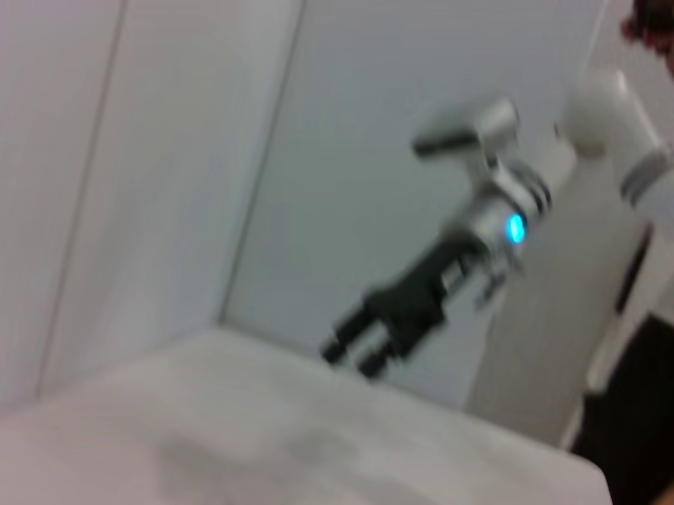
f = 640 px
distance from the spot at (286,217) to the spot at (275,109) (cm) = 15
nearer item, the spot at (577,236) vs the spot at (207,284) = spot at (207,284)
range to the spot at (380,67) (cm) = 83
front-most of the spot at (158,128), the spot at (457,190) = spot at (158,128)
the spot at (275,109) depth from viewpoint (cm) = 88
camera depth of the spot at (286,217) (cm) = 91
